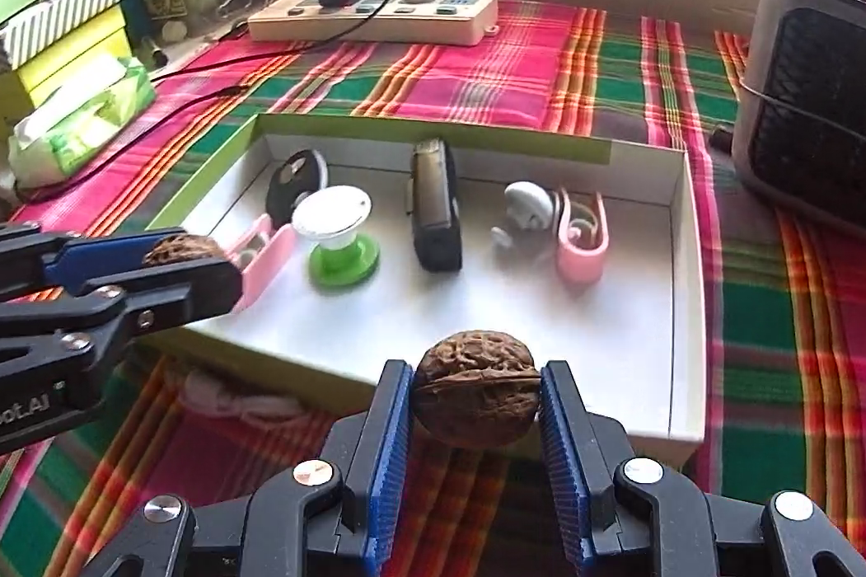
If this scene were split into depth-ordered layers for compositing, would the layer for the power strip sit below the layer for the pink clip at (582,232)?
yes
Which side of the frame, right or left, holds the pink clip?
right
